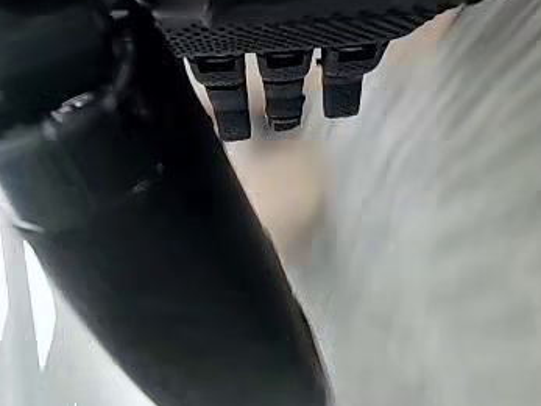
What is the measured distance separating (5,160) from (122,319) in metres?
0.029

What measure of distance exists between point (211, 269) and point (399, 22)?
0.047 meters

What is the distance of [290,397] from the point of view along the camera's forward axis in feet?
0.307

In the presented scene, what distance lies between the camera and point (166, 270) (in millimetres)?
71

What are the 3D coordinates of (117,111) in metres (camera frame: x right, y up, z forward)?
(-0.020, 0.012, 0.060)

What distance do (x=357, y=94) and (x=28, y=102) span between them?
0.351 feet

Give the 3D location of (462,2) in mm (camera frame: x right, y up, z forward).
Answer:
(26, 28, 66)

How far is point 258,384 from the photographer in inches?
3.49

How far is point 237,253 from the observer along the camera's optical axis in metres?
0.078

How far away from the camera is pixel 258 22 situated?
0.063m

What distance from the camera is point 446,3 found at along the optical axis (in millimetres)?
66

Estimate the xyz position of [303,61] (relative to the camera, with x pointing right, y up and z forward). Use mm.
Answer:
(7, 32, 108)

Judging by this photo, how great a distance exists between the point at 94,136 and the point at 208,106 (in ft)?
0.234

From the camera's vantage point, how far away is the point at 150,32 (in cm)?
6.1

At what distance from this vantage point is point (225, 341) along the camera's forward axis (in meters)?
0.082

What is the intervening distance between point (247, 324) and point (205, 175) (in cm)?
2.8

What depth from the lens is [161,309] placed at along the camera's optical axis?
73mm

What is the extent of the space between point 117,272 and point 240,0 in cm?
4.0
